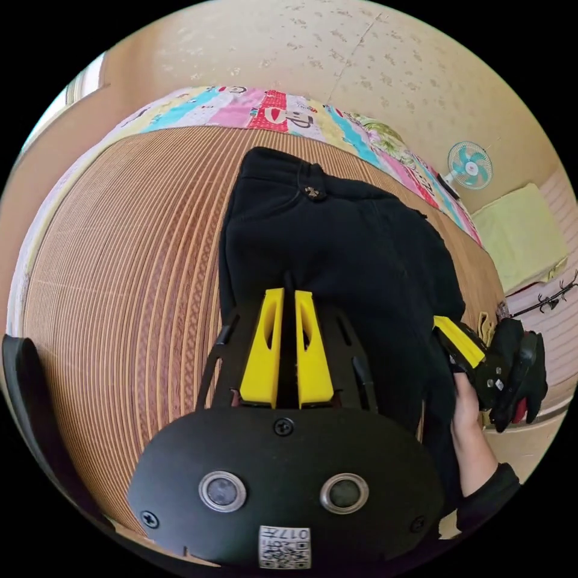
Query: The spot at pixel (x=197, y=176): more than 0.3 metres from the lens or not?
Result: no
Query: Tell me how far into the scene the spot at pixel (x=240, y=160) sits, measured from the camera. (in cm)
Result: 22.6 centimetres.
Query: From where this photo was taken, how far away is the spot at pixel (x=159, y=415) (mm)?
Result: Somewhere near 108 millimetres.
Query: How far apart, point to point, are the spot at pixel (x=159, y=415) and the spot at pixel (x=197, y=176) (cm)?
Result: Approximately 30.3 centimetres.
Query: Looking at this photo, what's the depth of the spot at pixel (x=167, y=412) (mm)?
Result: Somewhere near 112 millimetres.
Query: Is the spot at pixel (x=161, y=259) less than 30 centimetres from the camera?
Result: yes
